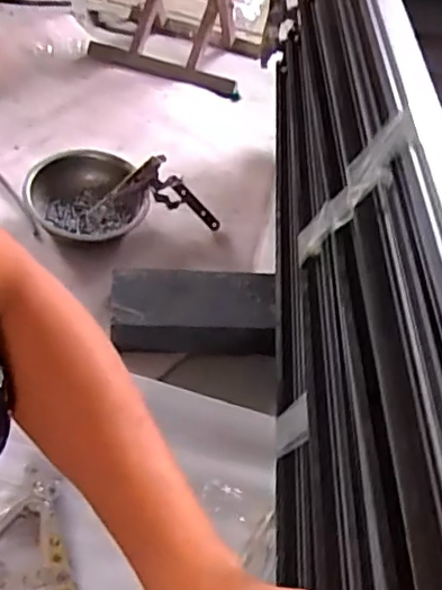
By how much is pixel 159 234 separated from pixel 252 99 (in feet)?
1.652

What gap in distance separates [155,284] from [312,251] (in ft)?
0.807

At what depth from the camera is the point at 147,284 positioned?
2.947 ft

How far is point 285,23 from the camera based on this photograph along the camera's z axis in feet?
3.698

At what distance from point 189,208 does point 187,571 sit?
0.744 metres

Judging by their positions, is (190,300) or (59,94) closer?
(190,300)

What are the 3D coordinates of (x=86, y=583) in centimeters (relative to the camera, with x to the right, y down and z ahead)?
(-13.8, 29.5, 68.5)

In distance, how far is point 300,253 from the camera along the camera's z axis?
760 mm

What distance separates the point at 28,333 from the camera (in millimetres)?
367

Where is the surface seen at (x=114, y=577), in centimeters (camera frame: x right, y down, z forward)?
(-11.1, 29.2, 69.4)

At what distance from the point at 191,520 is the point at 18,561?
37.3 cm

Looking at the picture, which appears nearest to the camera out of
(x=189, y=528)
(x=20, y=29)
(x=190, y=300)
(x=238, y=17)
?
(x=189, y=528)

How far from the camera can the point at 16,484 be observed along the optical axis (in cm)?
71.5

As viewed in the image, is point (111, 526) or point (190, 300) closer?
point (111, 526)

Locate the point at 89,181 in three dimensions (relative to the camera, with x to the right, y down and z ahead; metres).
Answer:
(-0.207, -0.179, 1.054)

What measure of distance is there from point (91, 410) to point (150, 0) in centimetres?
120.5

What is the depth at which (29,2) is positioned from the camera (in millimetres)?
1517

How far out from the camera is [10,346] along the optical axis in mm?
371

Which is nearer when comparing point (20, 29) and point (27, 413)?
point (27, 413)

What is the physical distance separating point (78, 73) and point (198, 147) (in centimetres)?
30.5

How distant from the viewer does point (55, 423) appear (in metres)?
0.380

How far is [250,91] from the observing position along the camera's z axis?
4.584 ft

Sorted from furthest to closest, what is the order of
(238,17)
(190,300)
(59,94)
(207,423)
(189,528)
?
1. (238,17)
2. (59,94)
3. (190,300)
4. (207,423)
5. (189,528)
